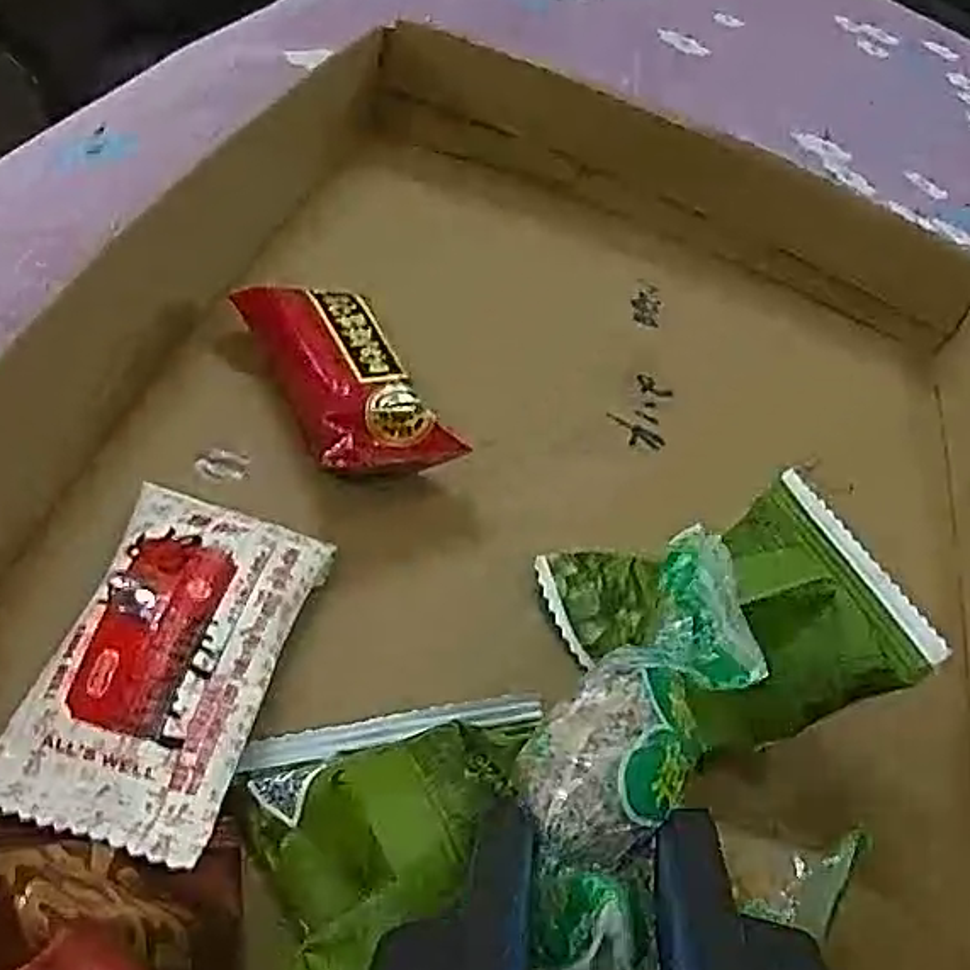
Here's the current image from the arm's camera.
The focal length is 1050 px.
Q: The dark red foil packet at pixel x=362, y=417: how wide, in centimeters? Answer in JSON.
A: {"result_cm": 2.4}
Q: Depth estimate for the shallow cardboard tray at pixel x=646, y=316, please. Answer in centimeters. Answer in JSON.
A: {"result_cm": 27.5}
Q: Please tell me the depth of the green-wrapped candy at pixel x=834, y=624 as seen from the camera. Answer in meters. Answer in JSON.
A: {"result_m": 0.179}
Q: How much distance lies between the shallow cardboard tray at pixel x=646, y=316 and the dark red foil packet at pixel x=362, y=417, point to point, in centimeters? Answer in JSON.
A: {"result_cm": 10.6}
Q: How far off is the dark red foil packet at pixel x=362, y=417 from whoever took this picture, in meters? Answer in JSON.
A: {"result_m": 0.196}
